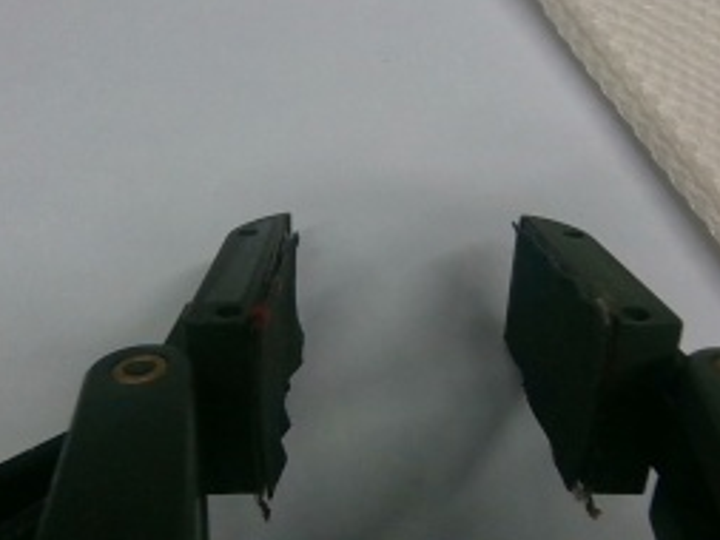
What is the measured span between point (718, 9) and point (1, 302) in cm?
17.1

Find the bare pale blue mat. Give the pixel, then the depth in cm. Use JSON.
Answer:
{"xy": [29, 78], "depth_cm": 14.1}

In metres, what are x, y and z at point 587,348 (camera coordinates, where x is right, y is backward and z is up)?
(0.026, -0.072, -0.009)

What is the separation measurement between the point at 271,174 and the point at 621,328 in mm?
83

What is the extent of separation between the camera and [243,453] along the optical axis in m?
0.07

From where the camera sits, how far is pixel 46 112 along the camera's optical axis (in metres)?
0.14

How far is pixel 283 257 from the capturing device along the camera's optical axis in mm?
88

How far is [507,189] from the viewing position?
0.422 ft

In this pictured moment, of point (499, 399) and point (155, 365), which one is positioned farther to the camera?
point (499, 399)

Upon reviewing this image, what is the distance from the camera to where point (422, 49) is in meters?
0.14

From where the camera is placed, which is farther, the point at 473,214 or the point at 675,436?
the point at 473,214

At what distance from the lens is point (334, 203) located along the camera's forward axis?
0.13 m

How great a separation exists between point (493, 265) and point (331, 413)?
0.04 metres

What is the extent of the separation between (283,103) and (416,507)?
88 millimetres

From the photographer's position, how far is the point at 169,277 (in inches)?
4.72

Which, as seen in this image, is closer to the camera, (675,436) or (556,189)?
(675,436)

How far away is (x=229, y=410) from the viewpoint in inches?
2.84

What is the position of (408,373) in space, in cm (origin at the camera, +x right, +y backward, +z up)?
(0.9, -11.2, -1.9)
